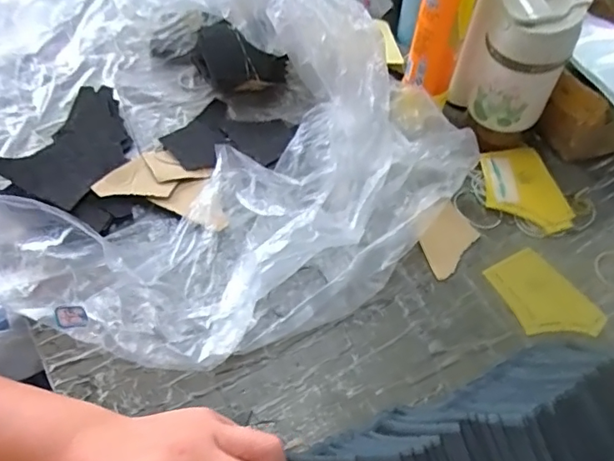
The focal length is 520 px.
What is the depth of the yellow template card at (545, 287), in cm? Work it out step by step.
Endpoints: (506, 257), (596, 337)
Physical span ~ 11.7 cm
Span in pixels = sqrt((596 - 506)**2 + (337 - 257)**2) = 120 px
Depth = focal length * physical span / span in pixels = 520 * 11.7 / 120 = 50.7 cm
